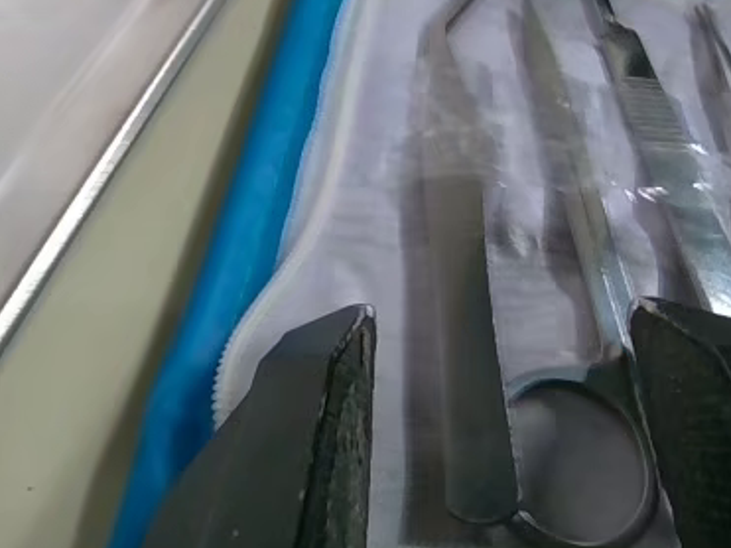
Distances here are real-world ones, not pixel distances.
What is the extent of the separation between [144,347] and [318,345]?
40 mm

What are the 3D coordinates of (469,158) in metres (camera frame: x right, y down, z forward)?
(0.018, -0.020, 0.130)

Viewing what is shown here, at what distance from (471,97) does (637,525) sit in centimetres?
8.1

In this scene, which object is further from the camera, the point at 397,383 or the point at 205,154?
the point at 205,154

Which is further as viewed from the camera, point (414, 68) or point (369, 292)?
point (414, 68)

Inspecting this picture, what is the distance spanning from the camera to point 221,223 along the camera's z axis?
0.407 ft

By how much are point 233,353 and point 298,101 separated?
0.059 metres

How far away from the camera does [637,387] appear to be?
103 millimetres

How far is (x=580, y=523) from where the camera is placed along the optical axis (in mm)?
93

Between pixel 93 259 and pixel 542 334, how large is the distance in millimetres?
69

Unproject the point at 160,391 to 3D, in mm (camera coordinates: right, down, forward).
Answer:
(-27, 15, 105)

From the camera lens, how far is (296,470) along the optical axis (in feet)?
0.212

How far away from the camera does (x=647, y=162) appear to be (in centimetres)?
12.6

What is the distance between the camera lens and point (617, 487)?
9.6 cm

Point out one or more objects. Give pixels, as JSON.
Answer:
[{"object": "ring-handled scissors", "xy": [558, 377]}]

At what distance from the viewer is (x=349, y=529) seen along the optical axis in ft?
0.237

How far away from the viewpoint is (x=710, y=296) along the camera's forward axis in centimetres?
10.7

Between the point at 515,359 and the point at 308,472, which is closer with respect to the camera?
the point at 308,472
